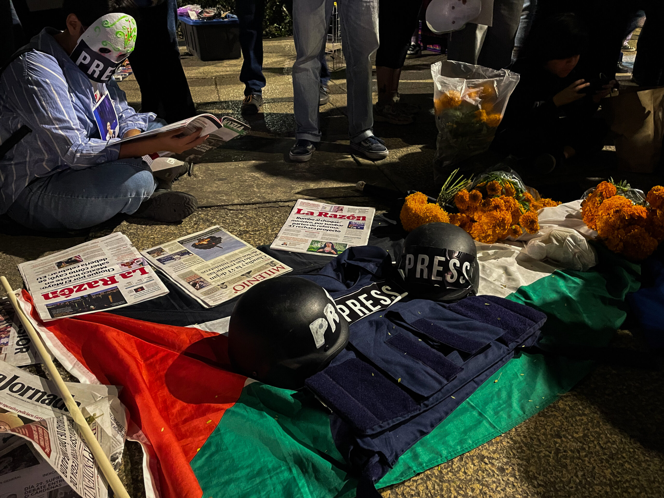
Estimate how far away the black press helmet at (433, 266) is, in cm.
170.8
